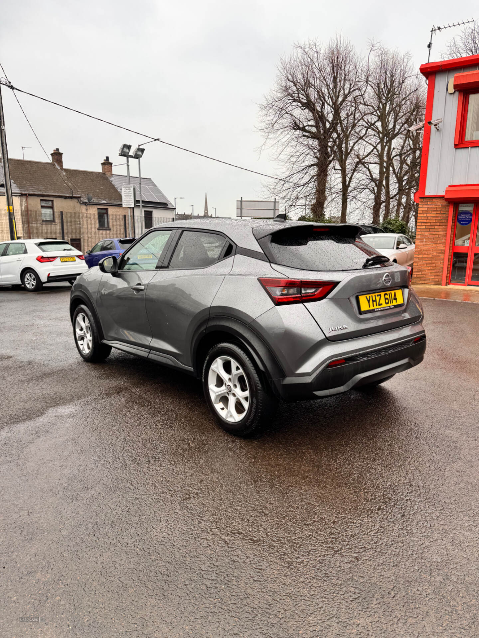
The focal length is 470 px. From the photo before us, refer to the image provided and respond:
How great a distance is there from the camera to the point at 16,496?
9.29 feet

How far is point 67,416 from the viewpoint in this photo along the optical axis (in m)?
4.08

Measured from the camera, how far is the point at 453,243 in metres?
12.9

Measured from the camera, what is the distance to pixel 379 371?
11.3 ft

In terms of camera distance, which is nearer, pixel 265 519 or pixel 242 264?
pixel 265 519

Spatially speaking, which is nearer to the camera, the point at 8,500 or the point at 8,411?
the point at 8,500

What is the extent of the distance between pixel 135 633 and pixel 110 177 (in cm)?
4399

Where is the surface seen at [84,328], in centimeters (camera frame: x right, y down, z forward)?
(-187, 12, 570)

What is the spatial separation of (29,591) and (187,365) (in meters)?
2.12

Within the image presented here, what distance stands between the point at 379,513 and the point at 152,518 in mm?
1262

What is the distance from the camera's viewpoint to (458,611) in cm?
195

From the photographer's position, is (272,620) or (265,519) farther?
(265,519)

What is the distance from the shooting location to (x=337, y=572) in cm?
218

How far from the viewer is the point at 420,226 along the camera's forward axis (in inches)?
523

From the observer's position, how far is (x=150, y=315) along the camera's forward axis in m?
4.32

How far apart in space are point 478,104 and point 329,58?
1910 centimetres

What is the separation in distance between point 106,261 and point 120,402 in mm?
1532

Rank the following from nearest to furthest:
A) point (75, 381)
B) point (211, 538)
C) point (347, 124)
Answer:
point (211, 538)
point (75, 381)
point (347, 124)

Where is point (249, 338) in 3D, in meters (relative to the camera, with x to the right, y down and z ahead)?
(0.07, 0.14, 3.29)

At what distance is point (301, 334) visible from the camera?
3.11 m

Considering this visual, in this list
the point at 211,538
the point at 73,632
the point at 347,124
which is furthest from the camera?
the point at 347,124

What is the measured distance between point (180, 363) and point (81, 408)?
3.44ft

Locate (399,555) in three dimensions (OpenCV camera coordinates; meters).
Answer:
(0.78, 1.15, 2.29)
